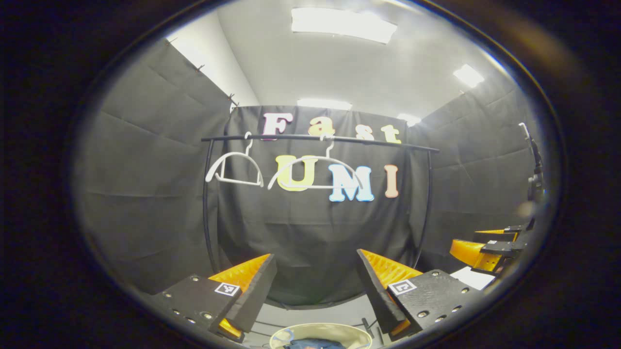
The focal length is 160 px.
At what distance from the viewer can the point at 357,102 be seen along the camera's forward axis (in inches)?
98.20

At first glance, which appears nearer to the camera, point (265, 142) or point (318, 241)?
point (318, 241)

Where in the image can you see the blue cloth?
(313,344)

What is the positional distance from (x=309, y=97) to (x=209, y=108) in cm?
203.7

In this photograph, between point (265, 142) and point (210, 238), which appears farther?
point (265, 142)

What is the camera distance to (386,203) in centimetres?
110.6

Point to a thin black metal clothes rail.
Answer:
(320, 138)

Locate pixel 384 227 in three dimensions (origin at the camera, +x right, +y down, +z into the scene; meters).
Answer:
(0.570, 0.455, 1.050)

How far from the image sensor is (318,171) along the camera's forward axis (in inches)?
46.65

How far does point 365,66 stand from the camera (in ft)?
5.129

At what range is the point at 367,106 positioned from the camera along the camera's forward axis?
8.402 feet

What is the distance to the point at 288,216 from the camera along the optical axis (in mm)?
1035

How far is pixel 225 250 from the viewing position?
3.097 feet

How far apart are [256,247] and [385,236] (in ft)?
3.220

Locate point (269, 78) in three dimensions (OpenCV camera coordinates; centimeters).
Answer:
(-69.5, -187.6, 206.3)

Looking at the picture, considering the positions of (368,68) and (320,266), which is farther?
(368,68)

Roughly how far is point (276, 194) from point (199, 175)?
2.114 ft

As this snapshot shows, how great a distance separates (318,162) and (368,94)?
2014 mm

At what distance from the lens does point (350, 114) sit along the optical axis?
4.548ft
